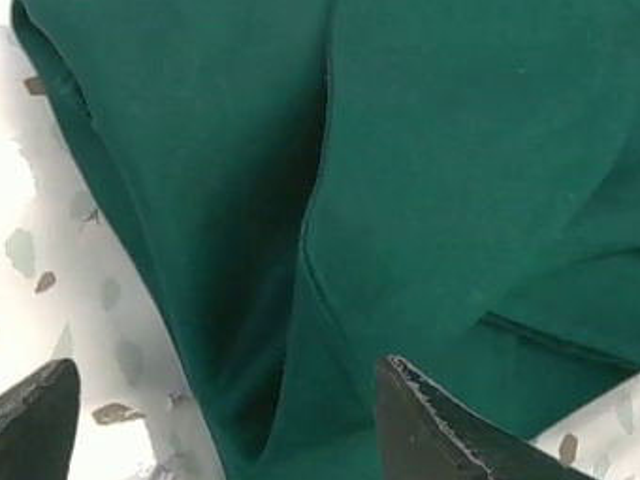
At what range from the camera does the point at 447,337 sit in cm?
22.4

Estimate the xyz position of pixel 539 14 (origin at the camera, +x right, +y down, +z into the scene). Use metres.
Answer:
(0.078, -0.081, 0.268)

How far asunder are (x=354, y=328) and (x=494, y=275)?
0.05 m

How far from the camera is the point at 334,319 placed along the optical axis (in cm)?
18.6

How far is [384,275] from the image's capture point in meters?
0.20

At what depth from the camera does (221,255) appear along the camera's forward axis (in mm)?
212

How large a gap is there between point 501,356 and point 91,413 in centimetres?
15.1

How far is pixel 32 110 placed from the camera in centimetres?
25.0

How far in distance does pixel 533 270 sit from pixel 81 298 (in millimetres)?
159

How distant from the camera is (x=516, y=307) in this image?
0.905 ft

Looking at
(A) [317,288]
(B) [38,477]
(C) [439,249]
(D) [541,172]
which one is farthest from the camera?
(D) [541,172]

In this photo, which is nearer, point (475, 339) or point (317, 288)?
point (317, 288)

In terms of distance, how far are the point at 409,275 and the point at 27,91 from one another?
0.482 feet

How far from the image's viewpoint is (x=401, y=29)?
0.24m

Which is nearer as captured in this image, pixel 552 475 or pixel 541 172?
pixel 552 475

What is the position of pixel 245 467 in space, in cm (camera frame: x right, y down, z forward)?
(-2.3, 7.0, 22.3)

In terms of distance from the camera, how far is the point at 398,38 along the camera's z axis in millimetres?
234

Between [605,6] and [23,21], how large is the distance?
213 millimetres

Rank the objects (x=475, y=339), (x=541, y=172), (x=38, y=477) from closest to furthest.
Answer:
1. (x=38, y=477)
2. (x=541, y=172)
3. (x=475, y=339)

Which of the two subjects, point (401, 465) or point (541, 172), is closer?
point (401, 465)

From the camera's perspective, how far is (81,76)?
204 millimetres

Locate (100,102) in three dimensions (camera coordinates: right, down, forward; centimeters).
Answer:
(-6.2, -3.9, 20.2)

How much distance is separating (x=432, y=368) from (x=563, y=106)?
0.328 feet
